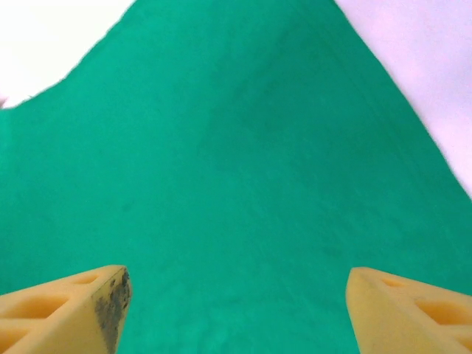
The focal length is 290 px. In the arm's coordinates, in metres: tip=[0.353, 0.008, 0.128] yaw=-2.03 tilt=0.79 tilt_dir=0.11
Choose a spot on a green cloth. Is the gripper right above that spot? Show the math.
Green cloth: at (230, 150)
Spot straight below the gripper: (320, 253)
Error right in the image ≈ -0.068 m
Error up in the image ≈ 0.078 m
Image right, in the arm's axes = (cos(yaw), sin(yaw)) = (cos(-2.03), sin(-2.03)) = (-0.443, -0.896)
Image up, in the arm's axes = (-sin(yaw), cos(yaw)) = (0.896, -0.443)
Move = error right × image right + error up × image up = -0.068 × (-0.443, -0.896) + 0.078 × (0.896, -0.443) = (0.100, 0.026) m
Goal = tip + move = (0.353, 0.008) + (0.100, 0.026) = (0.453, 0.034) m
Length of the move = √(0.100² + 0.026²) = 0.103 m
Lined up (within 0.02 m)? 0.103 ≥ 0.02, so no
